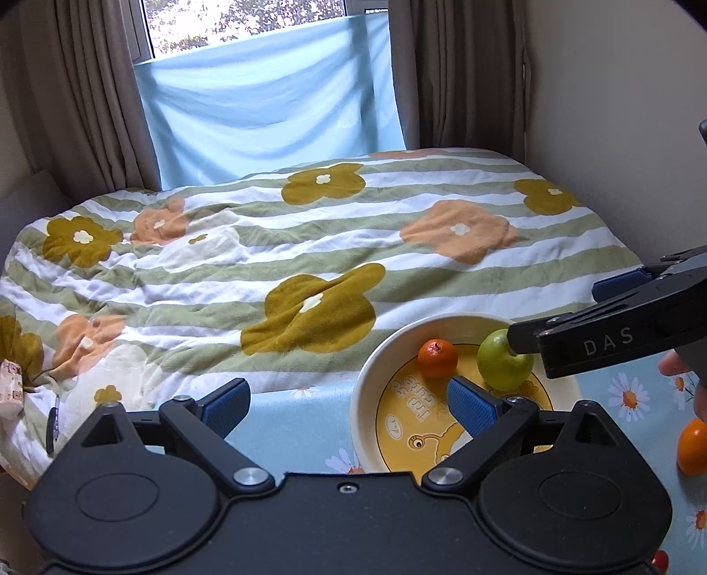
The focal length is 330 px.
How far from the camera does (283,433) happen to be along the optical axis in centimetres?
27.3

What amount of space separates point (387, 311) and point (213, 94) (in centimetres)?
120.3

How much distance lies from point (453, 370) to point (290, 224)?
0.676m

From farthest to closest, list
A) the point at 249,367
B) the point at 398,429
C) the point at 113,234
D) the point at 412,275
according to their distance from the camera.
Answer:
the point at 113,234, the point at 412,275, the point at 249,367, the point at 398,429

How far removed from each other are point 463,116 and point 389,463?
137.2 cm

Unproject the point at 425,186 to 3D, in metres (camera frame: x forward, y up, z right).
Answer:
(0.903, 0.353, 0.226)

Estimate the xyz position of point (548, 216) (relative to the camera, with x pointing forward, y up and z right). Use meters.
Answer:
(0.749, 0.247, 0.542)

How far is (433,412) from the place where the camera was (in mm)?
264

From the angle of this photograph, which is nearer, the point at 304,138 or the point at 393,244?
the point at 393,244

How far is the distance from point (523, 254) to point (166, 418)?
748 millimetres

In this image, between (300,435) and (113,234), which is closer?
(300,435)

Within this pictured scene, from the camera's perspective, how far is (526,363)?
0.240 metres

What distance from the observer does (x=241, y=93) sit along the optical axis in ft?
3.644

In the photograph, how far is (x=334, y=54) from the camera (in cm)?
105.3

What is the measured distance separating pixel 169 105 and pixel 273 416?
142.5cm

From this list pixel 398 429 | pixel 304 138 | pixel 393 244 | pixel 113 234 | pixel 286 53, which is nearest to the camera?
pixel 398 429

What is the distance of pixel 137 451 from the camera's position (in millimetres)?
61

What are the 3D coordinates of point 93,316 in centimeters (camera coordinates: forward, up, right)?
(70.0, -2.4, -69.1)

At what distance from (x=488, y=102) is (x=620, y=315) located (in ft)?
4.614

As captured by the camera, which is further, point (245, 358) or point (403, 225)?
point (403, 225)

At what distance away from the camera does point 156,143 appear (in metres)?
1.173

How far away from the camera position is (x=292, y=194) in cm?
94.6

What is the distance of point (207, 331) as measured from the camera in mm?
628
